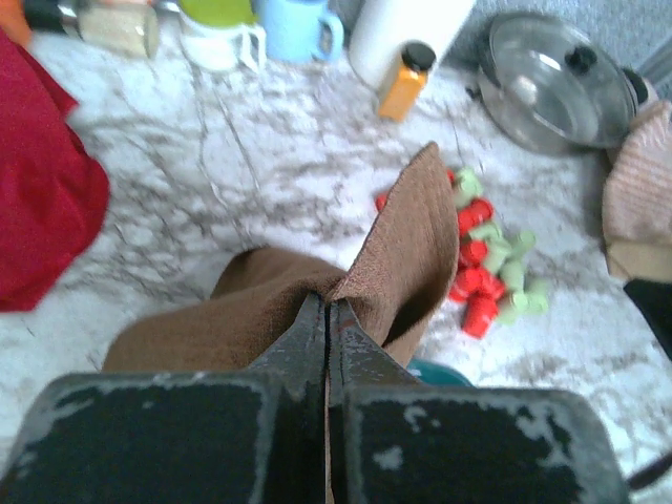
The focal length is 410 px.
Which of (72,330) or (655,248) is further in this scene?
(655,248)

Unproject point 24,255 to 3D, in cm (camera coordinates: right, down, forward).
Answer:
(-28.7, 0.2, 37.5)

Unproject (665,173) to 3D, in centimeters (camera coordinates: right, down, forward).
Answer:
(48.5, -11.8, 59.9)

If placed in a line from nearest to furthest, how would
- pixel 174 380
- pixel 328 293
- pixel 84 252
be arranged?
pixel 174 380
pixel 328 293
pixel 84 252

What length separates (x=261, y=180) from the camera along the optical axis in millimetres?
500

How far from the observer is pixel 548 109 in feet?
2.364

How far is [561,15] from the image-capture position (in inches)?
27.44

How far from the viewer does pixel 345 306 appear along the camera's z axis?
0.416 ft

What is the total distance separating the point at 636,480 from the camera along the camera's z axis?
0.484 m

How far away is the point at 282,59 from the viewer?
570 millimetres

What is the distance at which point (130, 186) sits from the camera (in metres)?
0.449

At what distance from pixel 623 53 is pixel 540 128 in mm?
368

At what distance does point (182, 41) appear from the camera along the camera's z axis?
52.7 cm

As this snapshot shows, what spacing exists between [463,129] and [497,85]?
0.254 feet

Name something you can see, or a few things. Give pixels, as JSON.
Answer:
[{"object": "brown cloth", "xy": [404, 252]}]

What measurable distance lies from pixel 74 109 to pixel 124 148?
0.241 ft

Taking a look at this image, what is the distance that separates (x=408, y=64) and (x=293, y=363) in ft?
1.689

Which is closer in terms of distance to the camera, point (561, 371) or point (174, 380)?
point (174, 380)
